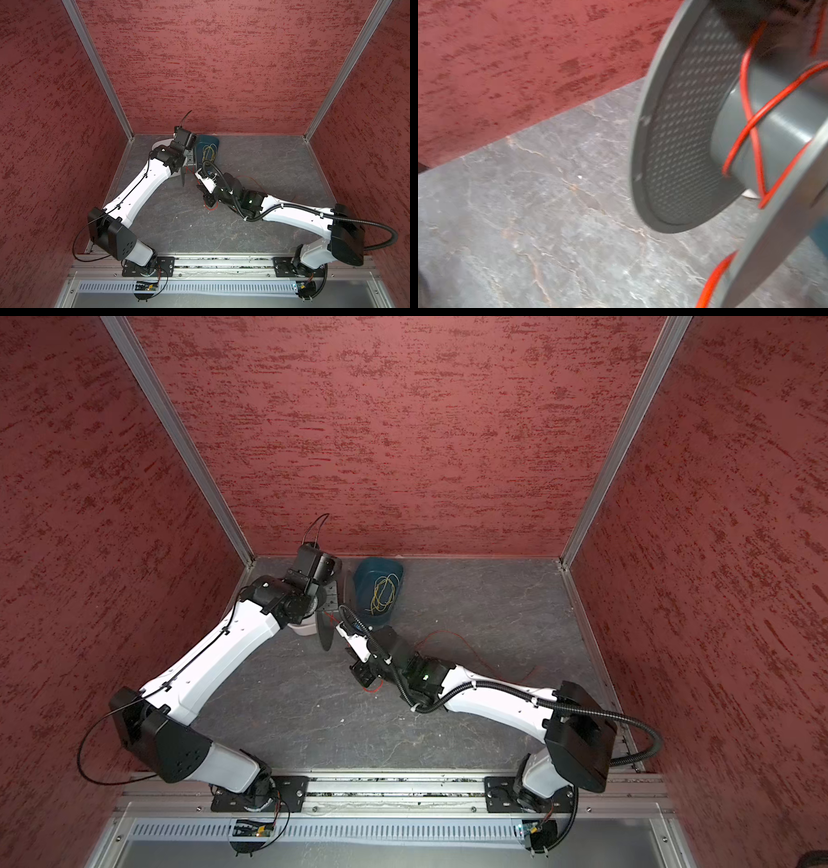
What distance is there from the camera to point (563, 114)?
1.768ft

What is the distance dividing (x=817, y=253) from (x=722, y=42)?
29.7 centimetres

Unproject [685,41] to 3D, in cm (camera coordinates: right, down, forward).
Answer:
(2.5, -4.2, 11.0)

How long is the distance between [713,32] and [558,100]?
0.520 metres

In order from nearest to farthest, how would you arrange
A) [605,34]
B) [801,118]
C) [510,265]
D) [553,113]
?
[801,118] → [510,265] → [605,34] → [553,113]

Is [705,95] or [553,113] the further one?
[553,113]

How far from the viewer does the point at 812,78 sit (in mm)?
123

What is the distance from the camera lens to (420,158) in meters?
0.554

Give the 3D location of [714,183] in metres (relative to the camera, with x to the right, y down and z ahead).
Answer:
(0.063, 0.019, 0.180)

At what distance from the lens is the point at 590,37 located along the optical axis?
0.561m

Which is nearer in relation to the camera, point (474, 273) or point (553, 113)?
point (474, 273)

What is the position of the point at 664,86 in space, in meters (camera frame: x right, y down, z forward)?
(0.019, -0.027, 0.117)

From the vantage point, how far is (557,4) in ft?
1.665

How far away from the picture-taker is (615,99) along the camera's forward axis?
21.46 inches

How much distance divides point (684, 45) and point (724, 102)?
0.145 ft

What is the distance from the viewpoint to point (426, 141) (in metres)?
0.543

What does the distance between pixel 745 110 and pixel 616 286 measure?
0.253 meters

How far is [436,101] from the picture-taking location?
1.684ft

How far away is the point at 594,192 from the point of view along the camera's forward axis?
409 mm

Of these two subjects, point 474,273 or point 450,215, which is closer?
point 474,273

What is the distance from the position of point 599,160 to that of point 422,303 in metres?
0.262

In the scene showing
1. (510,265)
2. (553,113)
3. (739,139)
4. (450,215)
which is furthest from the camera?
(553,113)

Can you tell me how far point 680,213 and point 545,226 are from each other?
0.256m
